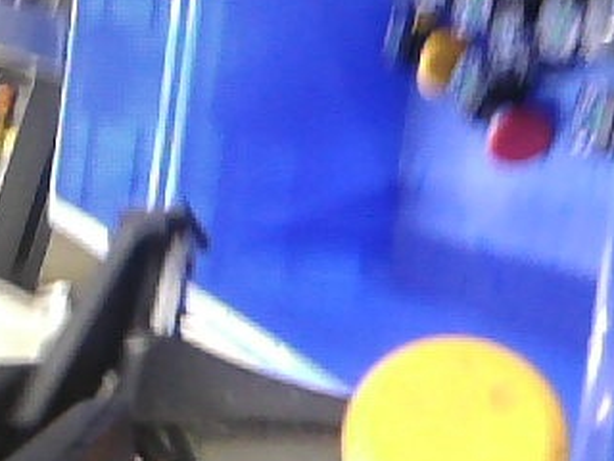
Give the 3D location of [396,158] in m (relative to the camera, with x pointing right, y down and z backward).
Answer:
(0.059, -0.047, -0.616)

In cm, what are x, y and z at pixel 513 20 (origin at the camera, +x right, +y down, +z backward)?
(10.4, -10.6, -46.4)

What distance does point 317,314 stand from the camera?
1.730 feet

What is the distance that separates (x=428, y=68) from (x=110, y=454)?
447 mm

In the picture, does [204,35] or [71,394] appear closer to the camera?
[71,394]

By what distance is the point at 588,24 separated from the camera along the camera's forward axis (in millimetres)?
422

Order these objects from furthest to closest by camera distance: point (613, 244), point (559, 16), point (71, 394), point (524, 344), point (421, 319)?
point (421, 319) → point (524, 344) → point (559, 16) → point (613, 244) → point (71, 394)

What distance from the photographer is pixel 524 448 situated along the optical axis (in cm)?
14.1

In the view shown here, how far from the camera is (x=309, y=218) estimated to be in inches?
23.64

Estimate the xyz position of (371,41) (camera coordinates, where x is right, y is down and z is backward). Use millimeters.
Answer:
(41, -122, -602)

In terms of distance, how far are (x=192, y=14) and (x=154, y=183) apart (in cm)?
10.9

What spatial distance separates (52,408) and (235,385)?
0.037m

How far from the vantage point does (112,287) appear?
234 millimetres

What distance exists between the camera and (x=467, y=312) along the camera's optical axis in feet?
1.743

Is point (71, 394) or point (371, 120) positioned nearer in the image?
point (71, 394)

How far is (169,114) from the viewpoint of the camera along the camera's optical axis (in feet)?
1.936

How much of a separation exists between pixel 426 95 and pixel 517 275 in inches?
5.99

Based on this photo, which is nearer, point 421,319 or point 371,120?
point 421,319

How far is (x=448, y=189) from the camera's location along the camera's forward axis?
56.3 cm

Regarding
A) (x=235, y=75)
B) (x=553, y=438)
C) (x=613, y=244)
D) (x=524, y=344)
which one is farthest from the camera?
(x=235, y=75)

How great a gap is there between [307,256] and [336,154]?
0.068 meters

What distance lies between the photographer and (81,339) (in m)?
0.215
